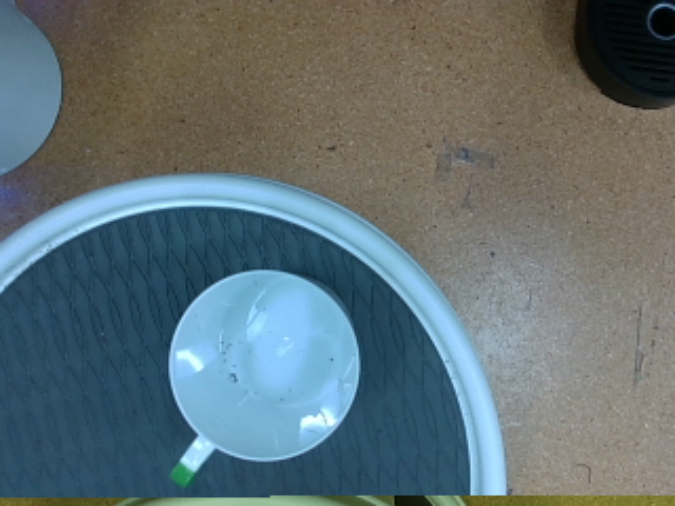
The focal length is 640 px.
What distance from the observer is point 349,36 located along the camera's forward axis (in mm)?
511

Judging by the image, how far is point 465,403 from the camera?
319 mm

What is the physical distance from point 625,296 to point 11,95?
1.610 feet

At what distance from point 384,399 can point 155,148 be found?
0.960ft

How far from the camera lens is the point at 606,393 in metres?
0.496

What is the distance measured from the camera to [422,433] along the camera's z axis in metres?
0.322

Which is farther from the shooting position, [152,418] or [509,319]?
[509,319]

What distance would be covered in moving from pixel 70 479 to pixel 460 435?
0.196m

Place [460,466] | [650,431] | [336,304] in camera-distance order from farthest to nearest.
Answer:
[650,431] > [460,466] > [336,304]

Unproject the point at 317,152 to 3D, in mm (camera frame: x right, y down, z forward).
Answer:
(-24, -78, 506)

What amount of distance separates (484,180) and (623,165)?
108 mm

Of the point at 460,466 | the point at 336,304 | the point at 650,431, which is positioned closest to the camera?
the point at 336,304

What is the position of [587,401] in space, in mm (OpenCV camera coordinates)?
(182, 114, 496)

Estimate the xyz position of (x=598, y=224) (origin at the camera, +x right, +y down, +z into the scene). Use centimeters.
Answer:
(19.4, -2.2, 50.3)

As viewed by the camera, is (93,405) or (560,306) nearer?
(93,405)

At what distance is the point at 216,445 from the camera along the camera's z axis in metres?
0.244

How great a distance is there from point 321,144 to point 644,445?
0.338 metres

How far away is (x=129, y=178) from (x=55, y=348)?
207 mm

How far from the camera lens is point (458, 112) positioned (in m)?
0.508

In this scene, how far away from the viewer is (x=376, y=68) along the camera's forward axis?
510mm

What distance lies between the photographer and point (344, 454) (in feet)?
1.060

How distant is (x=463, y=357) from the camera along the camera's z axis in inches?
12.36

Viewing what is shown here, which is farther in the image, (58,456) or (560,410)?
(560,410)
